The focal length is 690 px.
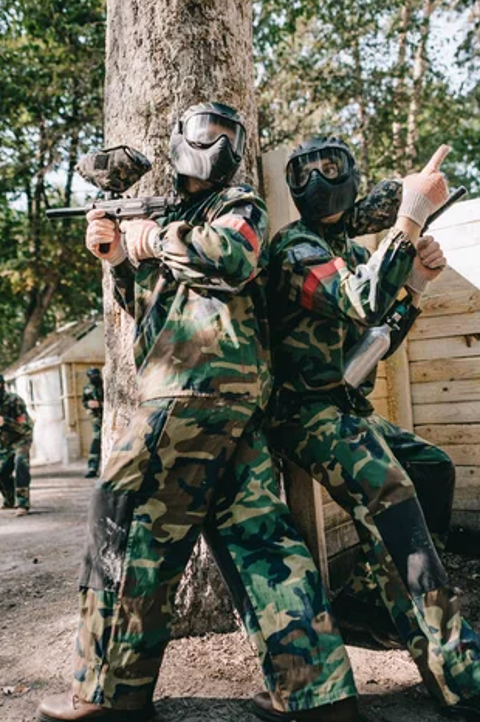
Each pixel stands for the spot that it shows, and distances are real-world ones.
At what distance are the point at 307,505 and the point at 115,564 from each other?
4.10ft

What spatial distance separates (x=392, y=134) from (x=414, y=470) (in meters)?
17.0

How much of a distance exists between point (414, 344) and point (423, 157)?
19.3 meters

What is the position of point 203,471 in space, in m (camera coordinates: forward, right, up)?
(2.64, -0.14, -0.43)

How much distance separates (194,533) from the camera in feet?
8.81

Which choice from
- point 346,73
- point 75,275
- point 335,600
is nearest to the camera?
point 335,600

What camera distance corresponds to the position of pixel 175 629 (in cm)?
343

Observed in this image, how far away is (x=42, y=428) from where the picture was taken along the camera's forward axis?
65.5 ft

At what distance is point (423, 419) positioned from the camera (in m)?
5.02

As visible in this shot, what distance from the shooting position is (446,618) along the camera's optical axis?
260 cm

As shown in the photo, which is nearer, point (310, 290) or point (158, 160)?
point (310, 290)

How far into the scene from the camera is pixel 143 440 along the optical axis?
8.61ft

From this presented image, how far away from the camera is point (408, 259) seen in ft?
8.76

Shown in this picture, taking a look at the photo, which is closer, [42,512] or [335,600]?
[335,600]

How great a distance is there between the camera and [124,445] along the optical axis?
8.72 feet

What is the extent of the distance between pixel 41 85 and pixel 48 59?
634mm

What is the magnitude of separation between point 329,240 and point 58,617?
2688mm

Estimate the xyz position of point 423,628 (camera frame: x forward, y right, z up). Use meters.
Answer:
(2.61, 0.71, -1.03)

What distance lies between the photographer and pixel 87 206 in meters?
3.10

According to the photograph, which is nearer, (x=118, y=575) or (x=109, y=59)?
(x=118, y=575)

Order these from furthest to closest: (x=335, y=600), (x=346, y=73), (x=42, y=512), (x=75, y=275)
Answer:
(x=75, y=275), (x=346, y=73), (x=42, y=512), (x=335, y=600)

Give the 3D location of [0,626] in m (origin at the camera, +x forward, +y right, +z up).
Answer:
(4.08, -1.43, -1.59)

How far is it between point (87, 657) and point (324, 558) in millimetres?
1434
